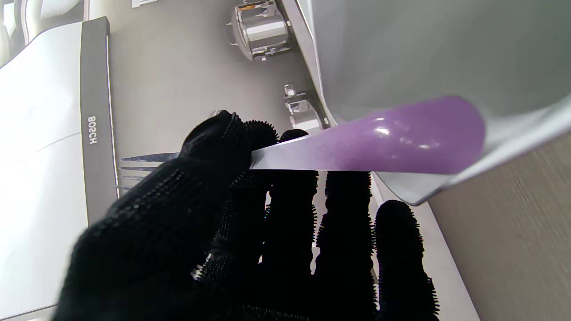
- the camera and the spot at (235,15) less than 33 cm apart?
- No.
- Depth of the spot at (533,273) from the viewer?
- The spot at (533,273) has a depth from the camera of 17.6 cm.
- Depth to the spot at (61,126), please.
- The z-distance from the camera to the spot at (61,126) is 40.8 cm.
- What's the distance from my viewpoint to the spot at (147,100)?
- From where the picture was taken, the spot at (147,100) is about 41.3 cm away.
- What's the distance to the spot at (59,244) from the camera position?
- The distance between the lens and the spot at (59,244) is 36.4 cm.
